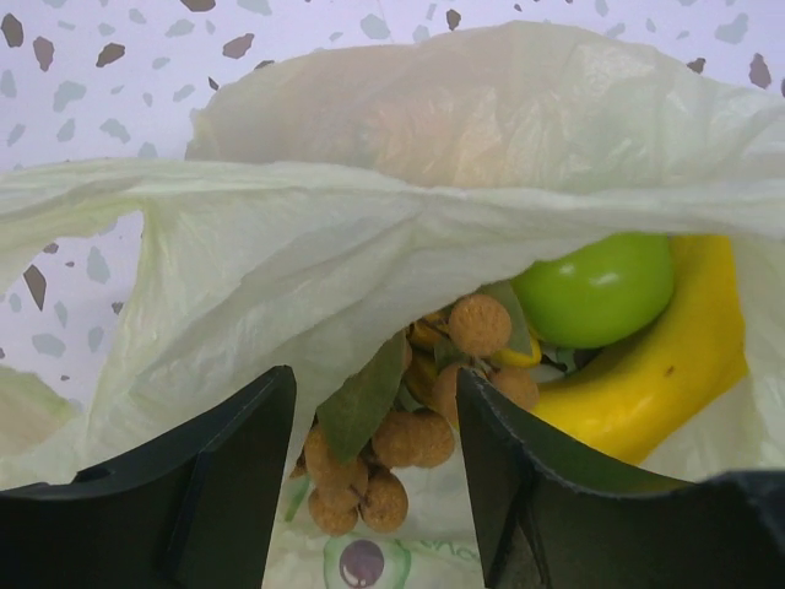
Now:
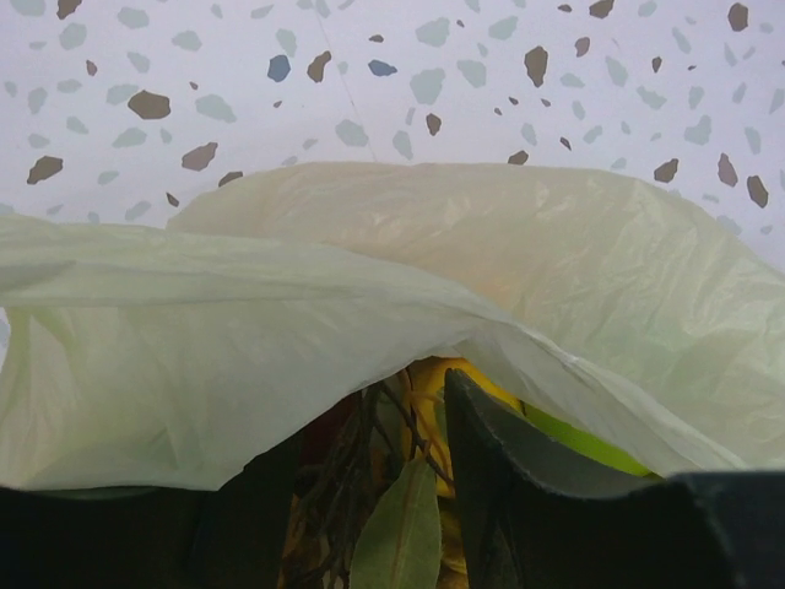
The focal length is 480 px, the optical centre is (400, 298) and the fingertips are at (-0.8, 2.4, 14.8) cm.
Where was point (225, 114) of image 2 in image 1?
[261, 8]
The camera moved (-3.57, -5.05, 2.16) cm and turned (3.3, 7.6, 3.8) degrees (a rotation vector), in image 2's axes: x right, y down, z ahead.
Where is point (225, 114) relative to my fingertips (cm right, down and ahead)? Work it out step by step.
In image 1: (261, 8)
Lens distortion: small
Without the rotation = (261, 8) rotated by (-3.3, -7.6, -3.8) degrees = (176, 43)
Parallax in y = 43 - 114 = -71 px
Pixels from centre = 43 - 298 = -255 px
Depth = (focal length * move down - pixels from centre * move ahead) / parallax = (480 * (-5.05) - (-255) * 2.16) / (-71) = (-2424 - (-550.8)) / (-71) = -1873.2 / (-71) = 26.4 cm
Right of the camera ~ -9.7 cm
Down from the camera ~ -10.2 cm
Offset = (right, down, depth) - fingertips = (-9.7, -10.2, 26.4) - (-0.8, 2.4, 14.8) = (-8.9, -12.6, 11.6) cm
Is that point where the fingertips would close? no
